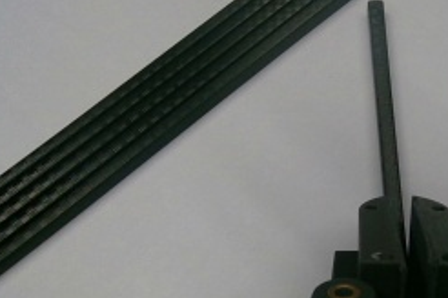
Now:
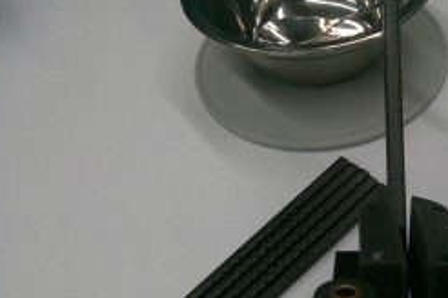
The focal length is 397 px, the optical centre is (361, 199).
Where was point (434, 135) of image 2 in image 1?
out of view
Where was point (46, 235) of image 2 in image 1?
out of view
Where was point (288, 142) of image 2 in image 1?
out of view
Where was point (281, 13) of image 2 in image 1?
out of view
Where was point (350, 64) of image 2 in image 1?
out of view
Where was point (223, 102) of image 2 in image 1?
out of view
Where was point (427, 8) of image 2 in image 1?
out of view
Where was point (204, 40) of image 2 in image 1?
out of view
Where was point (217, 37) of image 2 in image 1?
out of view
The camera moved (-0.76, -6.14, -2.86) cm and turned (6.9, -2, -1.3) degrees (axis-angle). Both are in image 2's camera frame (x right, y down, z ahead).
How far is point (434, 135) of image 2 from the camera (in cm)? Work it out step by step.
Match in image 1: out of view, so can't triangulate
Depth ≈ 21.8 cm
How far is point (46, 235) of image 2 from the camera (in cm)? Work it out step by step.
Match in image 1: out of view, so can't triangulate
Depth ≈ 19.3 cm
